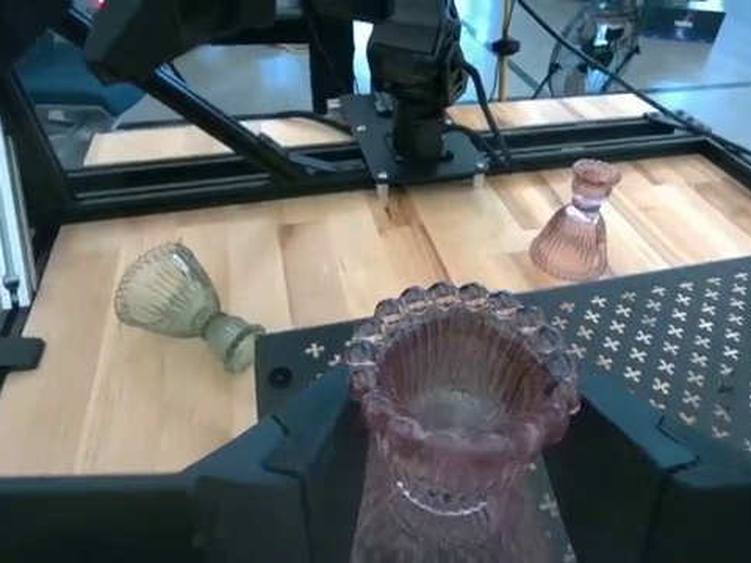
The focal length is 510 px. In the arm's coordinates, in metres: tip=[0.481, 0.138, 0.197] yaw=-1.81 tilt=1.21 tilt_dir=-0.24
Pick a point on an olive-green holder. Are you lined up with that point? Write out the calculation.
Olive-green holder: at (180, 301)
Spot straight below the gripper: (455, 369)
Gap right in the picture ≈ -0.167 m
Gap up in the picture ≈ 0.189 m
Picture right, in the arm's axes = (cos(yaw), sin(yaw)) = (cos(-1.81), sin(-1.81)) = (-0.237, -0.972)
Picture up, in the arm's axes = (-sin(yaw), cos(yaw)) = (0.972, -0.237)
Move = gap right × picture right + gap up × picture up = -0.167 × (-0.237, -0.972) + 0.189 × (0.972, -0.237) = (0.223, 0.118) m
Goal = tip + move = (0.481, 0.138) + (0.223, 0.118) = (0.704, 0.256) m
Length of the move = √(0.223² + 0.118²) = 0.252 m
Lined up (within 0.02 m)? 0.252 ≥ 0.02, so no
